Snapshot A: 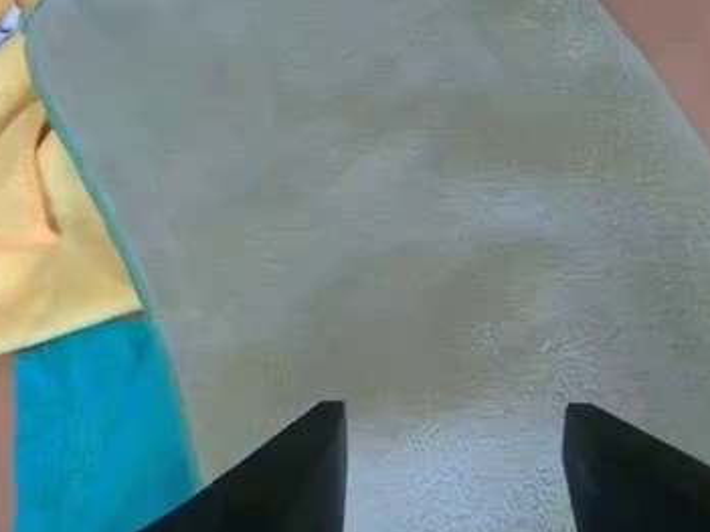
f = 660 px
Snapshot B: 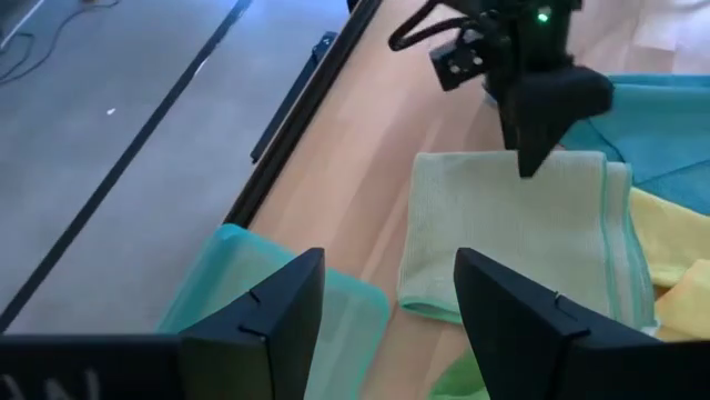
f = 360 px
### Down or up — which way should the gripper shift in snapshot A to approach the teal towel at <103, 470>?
down

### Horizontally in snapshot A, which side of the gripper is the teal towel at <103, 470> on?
left

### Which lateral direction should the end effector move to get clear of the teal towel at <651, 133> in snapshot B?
left

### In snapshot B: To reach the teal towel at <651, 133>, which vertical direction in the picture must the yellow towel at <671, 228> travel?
up

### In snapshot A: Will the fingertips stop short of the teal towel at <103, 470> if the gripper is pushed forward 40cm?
No.

